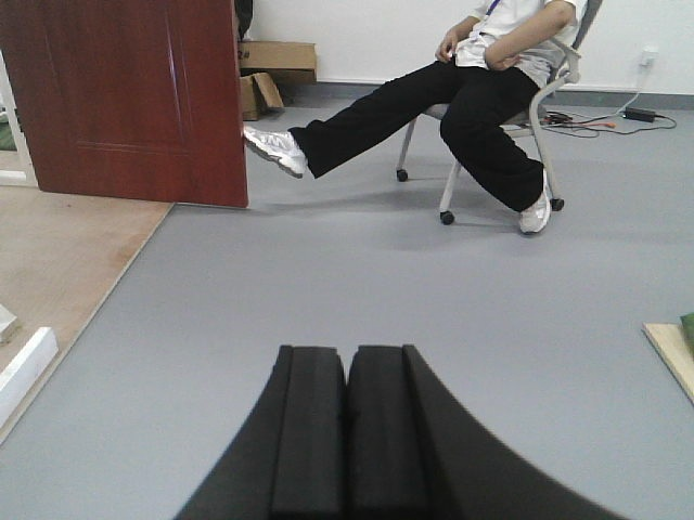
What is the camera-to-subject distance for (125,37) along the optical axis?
185.3 centimetres

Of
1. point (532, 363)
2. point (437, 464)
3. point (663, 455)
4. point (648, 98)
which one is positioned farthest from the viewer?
point (648, 98)

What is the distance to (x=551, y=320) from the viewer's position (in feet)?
5.270

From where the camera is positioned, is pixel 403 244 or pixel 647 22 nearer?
pixel 403 244

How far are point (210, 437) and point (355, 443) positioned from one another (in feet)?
3.947

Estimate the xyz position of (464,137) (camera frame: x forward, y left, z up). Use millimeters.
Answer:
(1821, -397, 357)

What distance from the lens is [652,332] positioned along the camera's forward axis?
5.088 ft

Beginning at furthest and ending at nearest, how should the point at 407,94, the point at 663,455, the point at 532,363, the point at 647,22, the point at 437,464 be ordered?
1. the point at 647,22
2. the point at 407,94
3. the point at 532,363
4. the point at 663,455
5. the point at 437,464

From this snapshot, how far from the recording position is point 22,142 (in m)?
2.149

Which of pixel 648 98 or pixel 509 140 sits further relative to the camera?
pixel 648 98

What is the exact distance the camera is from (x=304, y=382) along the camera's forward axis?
11.4 cm

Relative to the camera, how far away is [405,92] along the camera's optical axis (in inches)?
79.56

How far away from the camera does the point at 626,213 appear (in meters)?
2.241

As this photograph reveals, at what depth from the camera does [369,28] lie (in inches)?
133.56

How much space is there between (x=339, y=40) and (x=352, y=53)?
0.376 feet

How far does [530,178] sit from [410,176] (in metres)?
0.680

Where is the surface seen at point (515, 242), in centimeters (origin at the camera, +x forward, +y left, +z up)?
(200.4, -62.6, 0.2)

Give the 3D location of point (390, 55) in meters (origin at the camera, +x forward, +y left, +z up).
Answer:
(3.478, -0.284, 1.205)

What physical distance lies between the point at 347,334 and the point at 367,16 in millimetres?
2483

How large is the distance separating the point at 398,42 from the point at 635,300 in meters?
2.329

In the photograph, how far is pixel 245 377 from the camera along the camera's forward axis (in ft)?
4.454

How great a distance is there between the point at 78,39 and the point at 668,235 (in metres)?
2.272

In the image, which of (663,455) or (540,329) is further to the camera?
(540,329)
